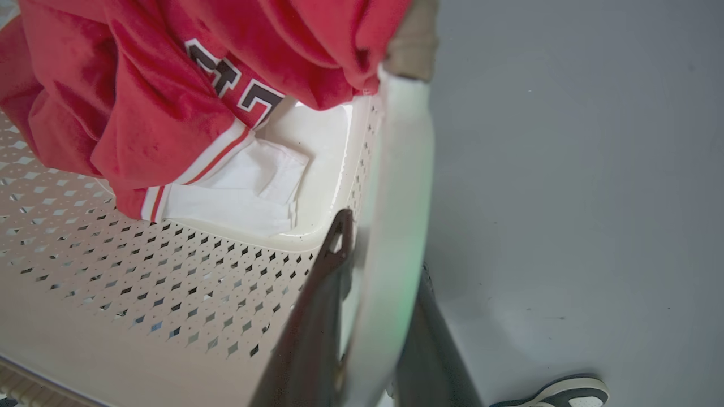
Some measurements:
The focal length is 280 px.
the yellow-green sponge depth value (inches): Not visible
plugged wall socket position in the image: Not in this picture
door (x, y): Not in the image
